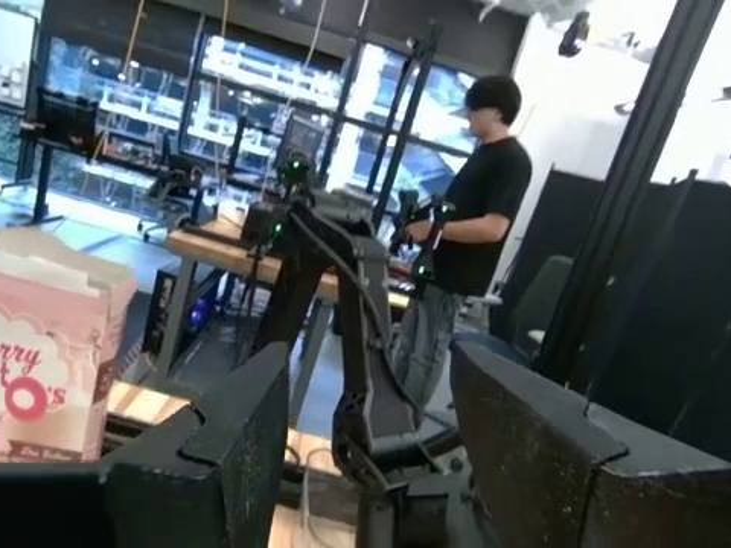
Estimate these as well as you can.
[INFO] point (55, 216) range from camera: 3.9 m
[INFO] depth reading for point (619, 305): 3.5 m
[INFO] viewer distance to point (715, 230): 3.0 m
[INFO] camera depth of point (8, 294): 0.4 m
